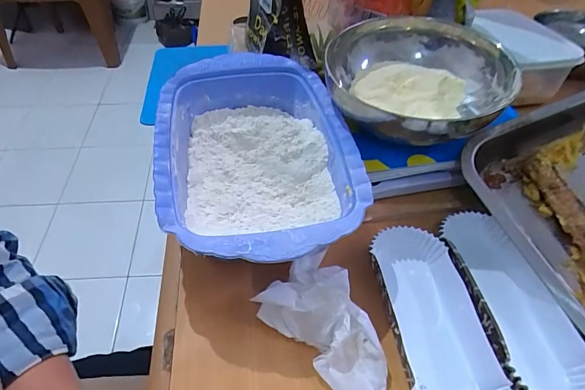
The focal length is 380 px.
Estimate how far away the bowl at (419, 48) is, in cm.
38.0
